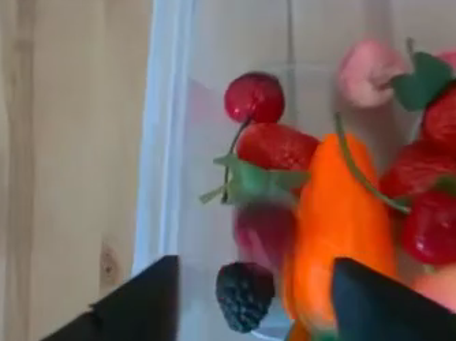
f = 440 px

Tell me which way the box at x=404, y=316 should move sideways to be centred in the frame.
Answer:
left
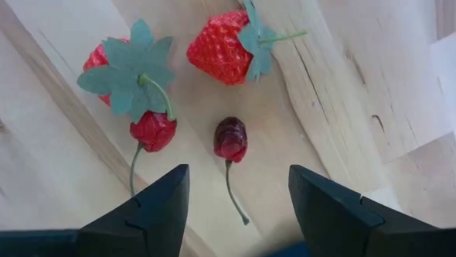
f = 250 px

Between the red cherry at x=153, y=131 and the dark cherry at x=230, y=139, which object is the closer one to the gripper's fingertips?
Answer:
dark cherry
